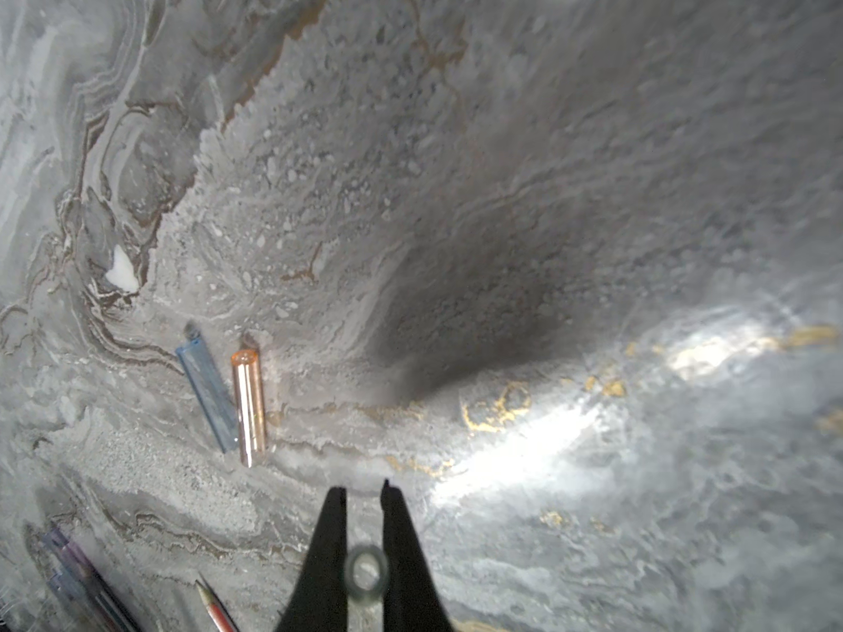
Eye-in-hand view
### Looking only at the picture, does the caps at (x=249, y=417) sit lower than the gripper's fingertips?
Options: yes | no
no

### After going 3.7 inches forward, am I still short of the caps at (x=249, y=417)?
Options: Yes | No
No

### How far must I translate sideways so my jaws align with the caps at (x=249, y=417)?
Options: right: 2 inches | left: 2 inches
left: 2 inches

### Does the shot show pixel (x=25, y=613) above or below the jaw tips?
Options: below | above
below

